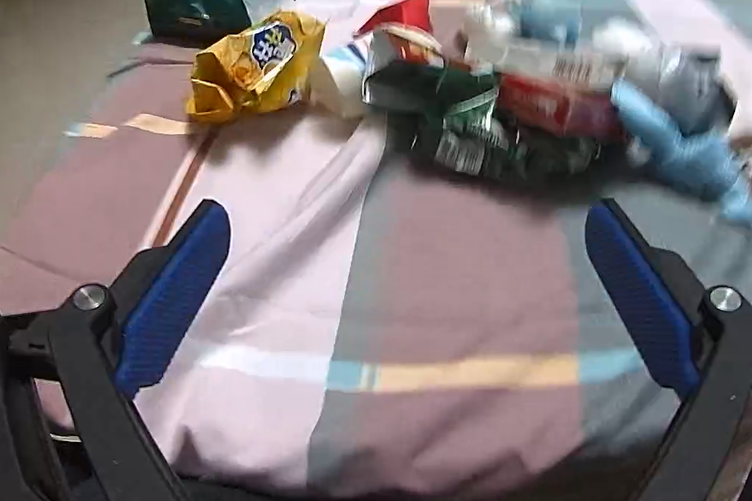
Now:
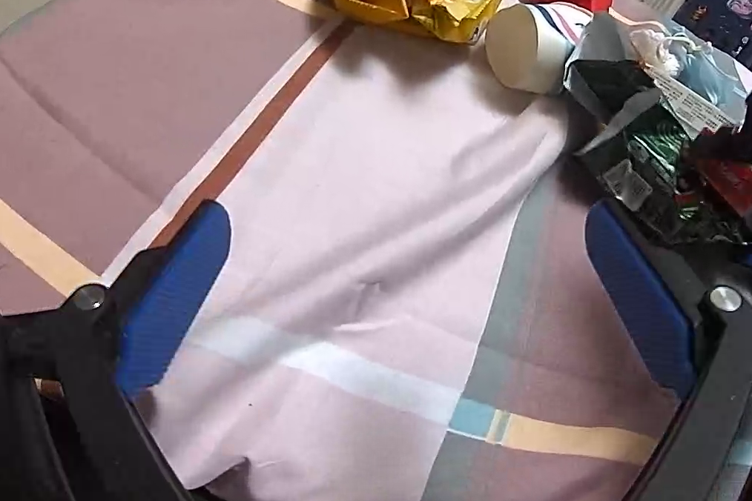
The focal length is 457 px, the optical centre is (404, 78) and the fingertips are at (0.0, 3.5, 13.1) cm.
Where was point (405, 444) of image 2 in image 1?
[295, 403]
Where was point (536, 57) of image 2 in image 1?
[338, 89]
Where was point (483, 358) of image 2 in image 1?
[346, 327]
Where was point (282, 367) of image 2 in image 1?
[200, 365]
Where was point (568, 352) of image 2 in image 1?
[422, 305]
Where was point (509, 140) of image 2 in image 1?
[338, 160]
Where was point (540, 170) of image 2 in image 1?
[361, 173]
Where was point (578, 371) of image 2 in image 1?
[433, 319]
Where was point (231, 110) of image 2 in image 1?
[146, 222]
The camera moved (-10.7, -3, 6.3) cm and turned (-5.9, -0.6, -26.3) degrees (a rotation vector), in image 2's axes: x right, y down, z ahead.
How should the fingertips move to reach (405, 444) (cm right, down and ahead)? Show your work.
Same point in image 1: (295, 403)
Lens distortion: too large to triangulate
Estimated depth ≈ 12.0 cm
Right of the camera ≈ 0.0 cm
Down from the camera ≈ 12.7 cm
From the fingertips = (right, down, depth) − fingertips = (0.0, 12.7, 12.0) − (0.0, 3.5, 13.1) = (0.0, 9.2, -1.1) cm
Between the fingers? no
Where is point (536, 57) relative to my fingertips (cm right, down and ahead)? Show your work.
Same point in image 1: (338, 89)
Lens distortion: small
Without the rotation = (338, 89) rotated by (5.9, 0.6, 26.3) degrees = (355, 14)
Disparity in x = 355 − 536 = -181 px
Pixels from centre = 355 − 404 = -49 px
Depth = (focal length × move right − pixels from centre × move ahead) ÷ disparity = (457 × (-10.7) − (-49) × 6.3) ÷ (-181) = (-4889.9 − (-308.7)) ÷ (-181) = -4581.2 ÷ (-181) = 25.3 cm
Right of the camera ≈ 7.6 cm
Down from the camera ≈ -1.2 cm
From the fingertips = (right, down, depth) − fingertips = (7.6, -1.2, 25.3) − (0.0, 3.5, 13.1) = (7.6, -4.7, 12.2) cm
Between the fingers? no
